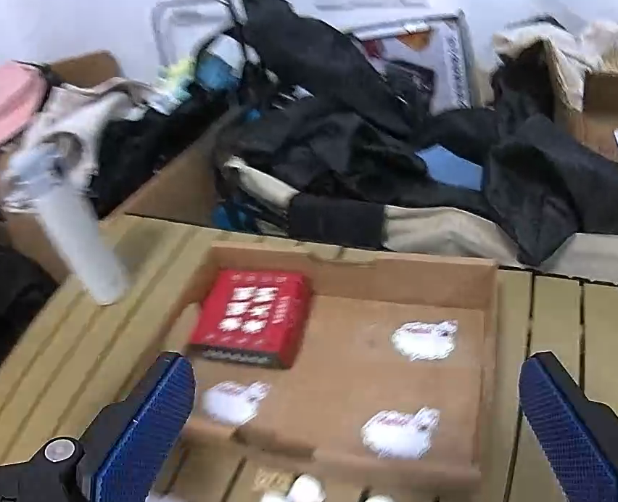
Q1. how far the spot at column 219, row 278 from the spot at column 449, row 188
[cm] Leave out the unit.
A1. 38.2

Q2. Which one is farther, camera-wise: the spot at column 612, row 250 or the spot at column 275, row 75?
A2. spot at column 275, row 75

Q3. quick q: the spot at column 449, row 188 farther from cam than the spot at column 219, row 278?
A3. Yes.

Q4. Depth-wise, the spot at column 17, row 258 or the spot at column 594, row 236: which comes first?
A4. spot at column 594, row 236

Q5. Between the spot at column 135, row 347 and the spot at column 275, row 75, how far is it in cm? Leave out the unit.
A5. 54.5

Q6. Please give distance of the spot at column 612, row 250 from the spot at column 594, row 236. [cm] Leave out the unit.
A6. 3.0

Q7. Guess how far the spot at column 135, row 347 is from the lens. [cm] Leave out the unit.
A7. 50.4

